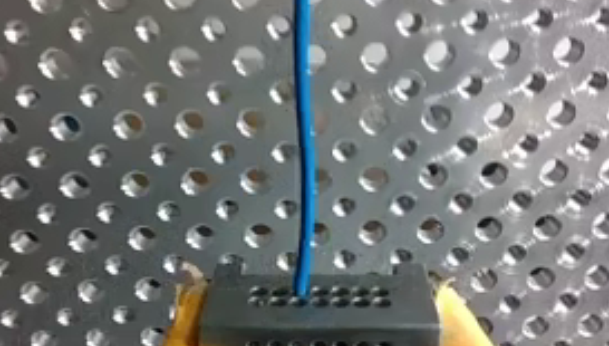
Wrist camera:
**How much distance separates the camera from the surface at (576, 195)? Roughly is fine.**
0.23 m

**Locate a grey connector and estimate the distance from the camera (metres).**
(320, 311), 0.13 m

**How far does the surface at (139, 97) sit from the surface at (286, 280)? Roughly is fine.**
0.11 m

